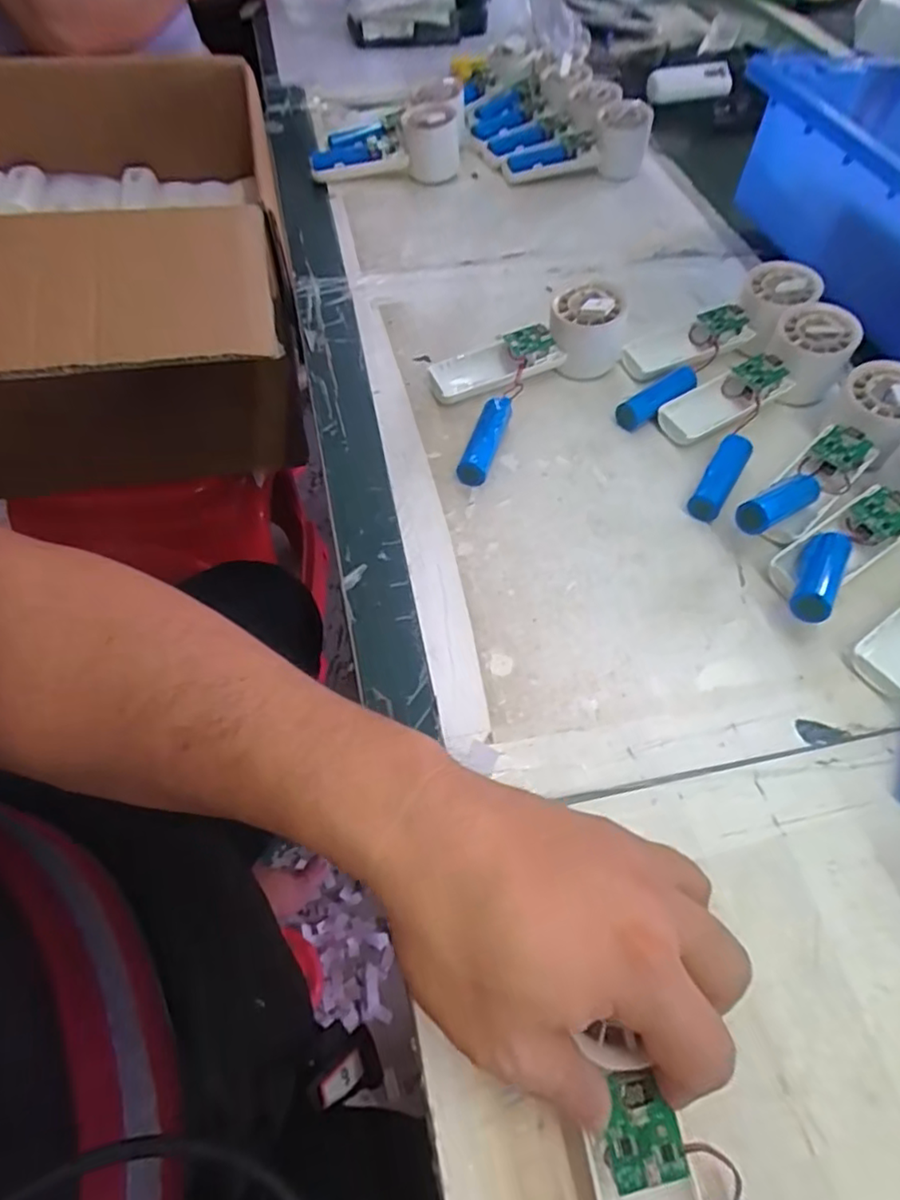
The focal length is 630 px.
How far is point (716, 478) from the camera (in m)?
0.432
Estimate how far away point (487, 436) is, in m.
0.439
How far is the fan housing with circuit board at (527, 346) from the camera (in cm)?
49.0
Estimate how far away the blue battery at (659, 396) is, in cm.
48.1
